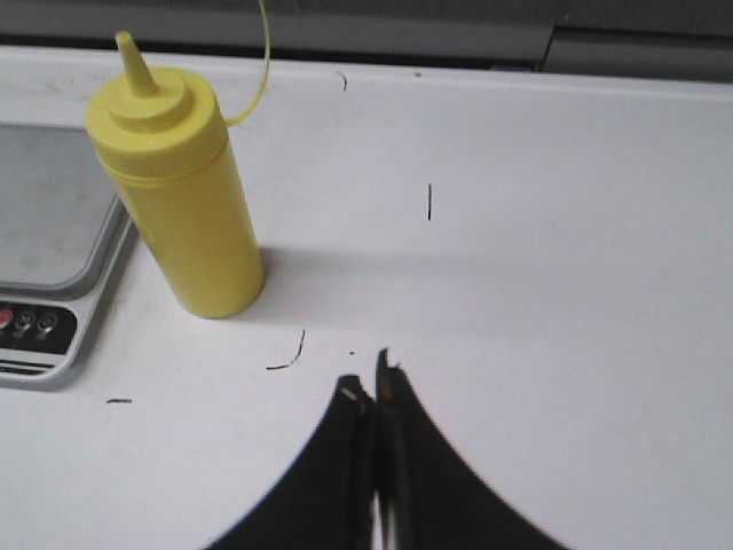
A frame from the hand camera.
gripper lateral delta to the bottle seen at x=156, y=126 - 98 millimeters left.
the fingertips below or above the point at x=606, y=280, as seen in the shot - Below.
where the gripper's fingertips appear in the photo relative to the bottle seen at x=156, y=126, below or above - Below.
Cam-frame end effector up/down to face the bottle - Up.
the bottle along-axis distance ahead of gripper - 163 millimeters.
